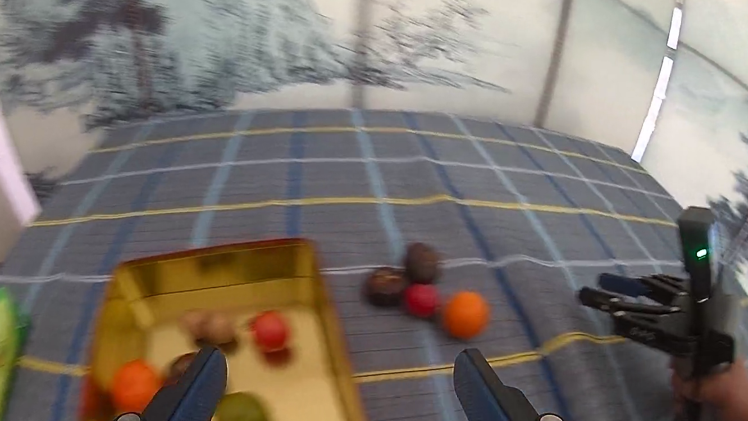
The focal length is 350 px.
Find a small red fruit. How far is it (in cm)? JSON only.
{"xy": [423, 299], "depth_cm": 27.3}
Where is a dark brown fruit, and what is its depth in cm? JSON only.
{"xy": [386, 284], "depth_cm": 28.8}
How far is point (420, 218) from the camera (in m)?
0.39
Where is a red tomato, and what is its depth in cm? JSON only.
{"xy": [270, 327], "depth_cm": 24.0}
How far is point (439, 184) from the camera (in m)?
0.44
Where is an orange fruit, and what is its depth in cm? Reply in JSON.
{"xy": [466, 312], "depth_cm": 25.5}
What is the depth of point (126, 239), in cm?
34.3
